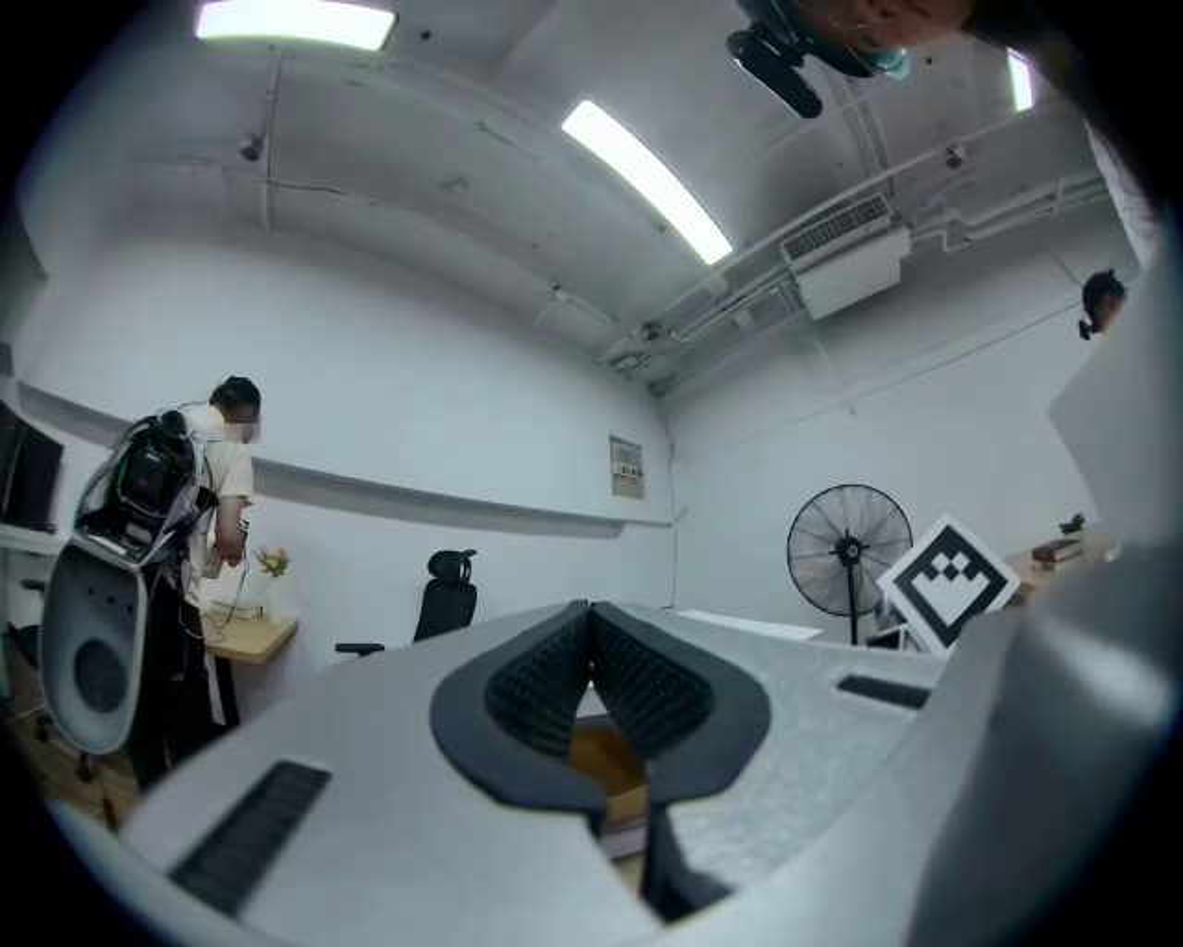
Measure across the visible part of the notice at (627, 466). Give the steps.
Real size ≈ 55.3 cm
Opposite edges: (627, 441), (627, 498)
Apparent size = 498 - 441 = 57 px
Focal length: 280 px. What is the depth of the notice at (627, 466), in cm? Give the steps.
Distance from the camera = focal length · real size / apparent size = 280 · 55.3 / 57 = 271.6 cm
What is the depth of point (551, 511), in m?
1.91
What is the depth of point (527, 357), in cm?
208.5
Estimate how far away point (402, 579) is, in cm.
129.0
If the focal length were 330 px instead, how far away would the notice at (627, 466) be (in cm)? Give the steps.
Distance from the camera = focal length · real size / apparent size = 330 · 55.3 / 57 = 320.2 cm
